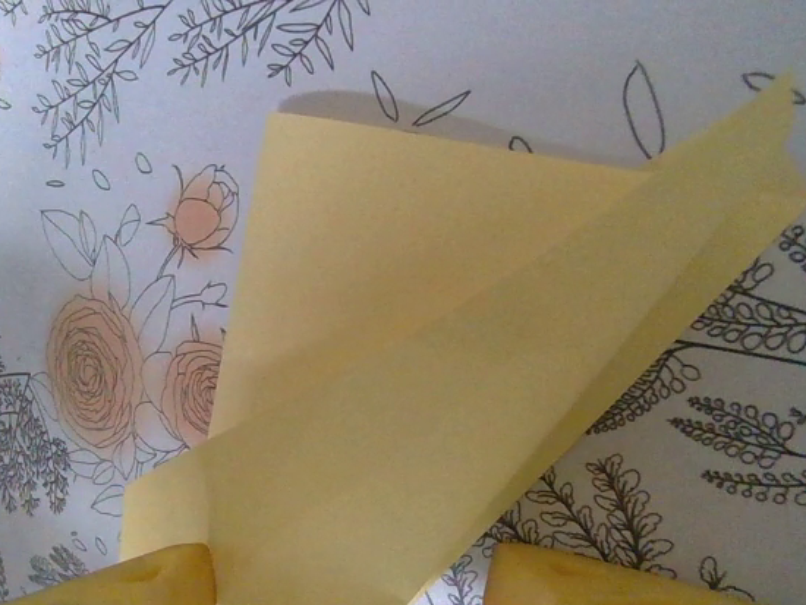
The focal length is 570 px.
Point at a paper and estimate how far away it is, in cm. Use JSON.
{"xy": [433, 328], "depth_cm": 8.8}
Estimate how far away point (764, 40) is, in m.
0.067
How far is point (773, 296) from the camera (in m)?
0.069
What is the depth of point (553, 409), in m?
0.083
